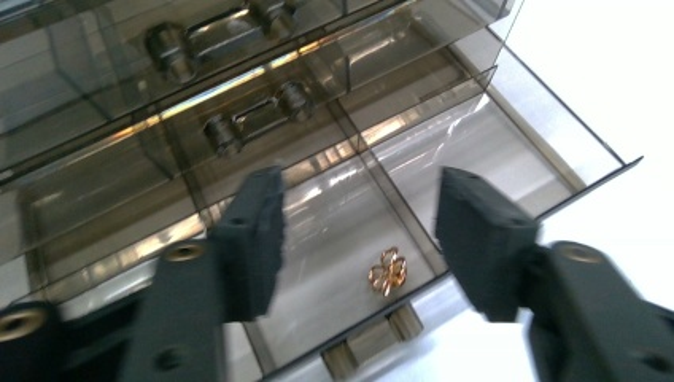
The z-distance from the camera to the spot at <507, 295> is 7.2 cm.
The spot at <592, 115> has a depth from the camera of 16.6 cm.
Checking the spot at <145, 34> against the spot at <399, 277>, the farther from the camera turns out to be the spot at <399, 277>.
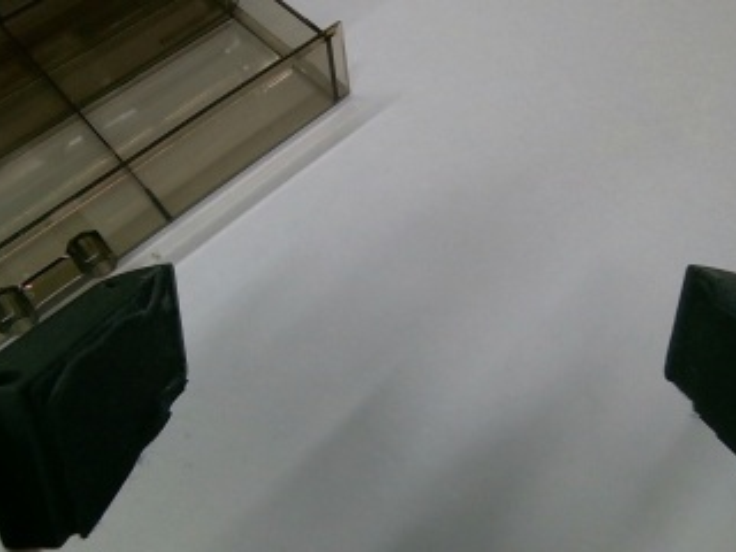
The z-distance from the camera to the spot at <373, 507> is 12.5 cm.
The spot at <571, 389> has a depth from the camera of 13.2 cm.
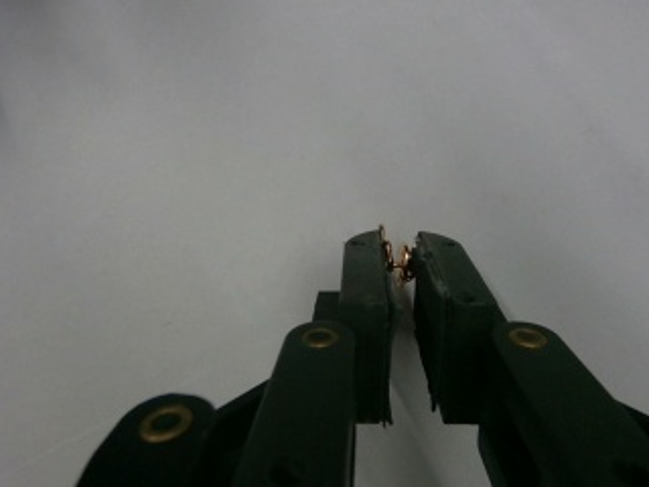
The z-distance from the camera to the spot at <311, 49> is 14.7 cm.
The spot at <29, 447> has a depth from the camera of 11.2 cm.
